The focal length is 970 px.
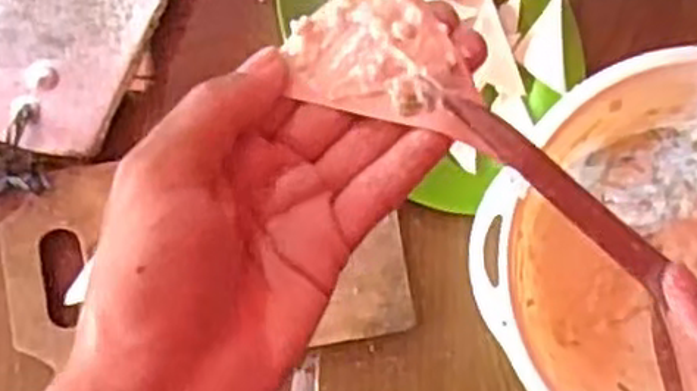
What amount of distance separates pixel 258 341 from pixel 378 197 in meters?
0.058

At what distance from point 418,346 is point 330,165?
13.24 inches

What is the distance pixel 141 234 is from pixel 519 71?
40.9 centimetres

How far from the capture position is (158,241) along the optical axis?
0.275 m

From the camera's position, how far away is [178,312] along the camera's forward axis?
0.275 meters

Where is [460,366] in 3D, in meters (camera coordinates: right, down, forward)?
(0.073, 0.112, 0.628)

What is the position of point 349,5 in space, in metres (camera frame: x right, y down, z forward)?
(0.000, -0.061, 0.315)

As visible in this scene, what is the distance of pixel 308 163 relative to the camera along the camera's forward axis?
31.5 cm

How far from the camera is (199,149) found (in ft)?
0.962

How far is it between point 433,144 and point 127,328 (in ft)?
0.356

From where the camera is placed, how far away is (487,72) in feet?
2.081

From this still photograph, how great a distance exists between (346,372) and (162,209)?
367 millimetres

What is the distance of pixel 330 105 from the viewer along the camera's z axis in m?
0.310

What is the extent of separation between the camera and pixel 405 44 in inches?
12.20

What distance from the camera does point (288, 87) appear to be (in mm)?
314

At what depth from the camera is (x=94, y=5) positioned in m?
0.636

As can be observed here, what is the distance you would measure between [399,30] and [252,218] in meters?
0.076

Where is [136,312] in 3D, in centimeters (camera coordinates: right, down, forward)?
(-5.9, 3.3, 27.1)
